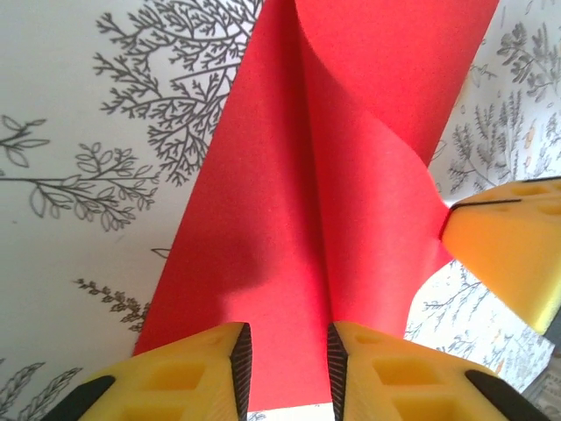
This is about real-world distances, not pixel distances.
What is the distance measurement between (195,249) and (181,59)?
0.044 metres

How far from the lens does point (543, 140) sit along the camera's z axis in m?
0.241

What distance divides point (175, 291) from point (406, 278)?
77 millimetres

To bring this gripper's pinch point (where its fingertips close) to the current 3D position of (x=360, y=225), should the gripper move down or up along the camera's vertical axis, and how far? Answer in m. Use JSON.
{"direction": "up", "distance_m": 0.030}

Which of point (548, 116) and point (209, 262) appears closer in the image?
point (209, 262)

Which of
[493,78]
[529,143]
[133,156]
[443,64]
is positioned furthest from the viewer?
[529,143]

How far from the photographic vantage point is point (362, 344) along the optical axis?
75mm

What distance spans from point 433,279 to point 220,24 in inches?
6.43

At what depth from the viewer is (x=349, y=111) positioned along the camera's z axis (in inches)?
3.57

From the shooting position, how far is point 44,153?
0.202ft

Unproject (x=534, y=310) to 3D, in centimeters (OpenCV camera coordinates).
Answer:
(7.2, 2.8, 9.7)

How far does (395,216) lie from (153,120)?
0.071 metres

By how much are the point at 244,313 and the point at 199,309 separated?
1.6 centimetres

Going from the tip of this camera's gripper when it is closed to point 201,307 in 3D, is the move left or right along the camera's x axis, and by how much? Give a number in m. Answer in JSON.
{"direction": "left", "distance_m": 0.024}

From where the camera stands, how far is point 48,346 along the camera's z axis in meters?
0.071

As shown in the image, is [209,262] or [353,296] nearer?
[209,262]

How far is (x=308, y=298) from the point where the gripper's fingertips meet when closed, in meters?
0.023

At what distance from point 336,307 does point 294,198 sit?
0.144 feet

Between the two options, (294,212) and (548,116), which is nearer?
(294,212)

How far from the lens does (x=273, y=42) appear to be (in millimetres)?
84

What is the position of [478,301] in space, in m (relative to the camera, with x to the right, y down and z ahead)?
(0.140, 0.065, 0.243)

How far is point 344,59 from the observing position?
0.102m

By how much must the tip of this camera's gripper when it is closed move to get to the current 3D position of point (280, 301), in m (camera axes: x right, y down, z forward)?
(-0.003, -0.005, 0.016)

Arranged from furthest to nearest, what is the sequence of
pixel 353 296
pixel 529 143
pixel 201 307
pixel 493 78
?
pixel 529 143 > pixel 493 78 > pixel 353 296 > pixel 201 307

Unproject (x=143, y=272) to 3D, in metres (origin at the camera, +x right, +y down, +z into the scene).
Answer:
(-0.033, 0.014, 0.080)

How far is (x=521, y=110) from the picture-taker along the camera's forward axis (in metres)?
0.199

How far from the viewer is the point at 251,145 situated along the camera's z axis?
0.088 metres
